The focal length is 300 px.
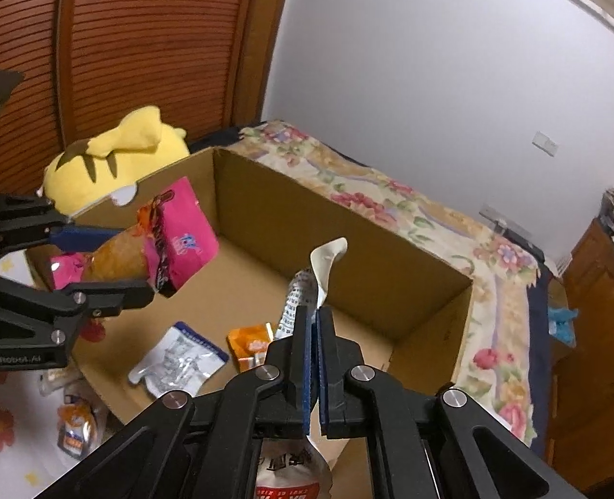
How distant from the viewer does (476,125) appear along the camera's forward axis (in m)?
1.451

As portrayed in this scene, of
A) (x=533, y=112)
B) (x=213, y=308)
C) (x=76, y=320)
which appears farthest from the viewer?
(x=533, y=112)

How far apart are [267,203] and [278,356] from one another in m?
0.231

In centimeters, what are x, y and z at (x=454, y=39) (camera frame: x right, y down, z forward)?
(85.1, -119.9, 123.0)

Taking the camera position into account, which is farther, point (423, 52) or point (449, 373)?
point (423, 52)

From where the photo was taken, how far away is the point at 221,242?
0.370m

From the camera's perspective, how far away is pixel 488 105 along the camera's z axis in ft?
4.423

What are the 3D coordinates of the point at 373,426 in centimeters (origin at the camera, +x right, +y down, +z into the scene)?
(1.6, 4.5, 6.4)

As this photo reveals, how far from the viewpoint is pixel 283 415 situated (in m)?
0.070

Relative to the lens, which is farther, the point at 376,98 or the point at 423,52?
the point at 376,98

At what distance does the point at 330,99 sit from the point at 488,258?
148.8 cm

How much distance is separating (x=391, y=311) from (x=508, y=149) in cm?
171.5

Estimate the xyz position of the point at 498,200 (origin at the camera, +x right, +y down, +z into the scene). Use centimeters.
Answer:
(123.1, -30.3, 160.8)

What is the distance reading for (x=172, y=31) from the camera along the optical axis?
0.679 m

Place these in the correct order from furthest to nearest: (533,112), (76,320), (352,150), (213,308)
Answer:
(352,150), (533,112), (213,308), (76,320)

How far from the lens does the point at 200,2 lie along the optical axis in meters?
0.677

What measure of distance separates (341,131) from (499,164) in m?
1.094

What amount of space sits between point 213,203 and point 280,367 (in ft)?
0.954

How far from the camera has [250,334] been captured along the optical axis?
27.6 cm

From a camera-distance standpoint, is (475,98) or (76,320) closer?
(76,320)

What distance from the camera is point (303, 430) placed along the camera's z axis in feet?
0.230

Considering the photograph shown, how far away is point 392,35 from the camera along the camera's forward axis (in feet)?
4.612

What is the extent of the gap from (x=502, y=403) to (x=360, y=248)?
2.040 ft
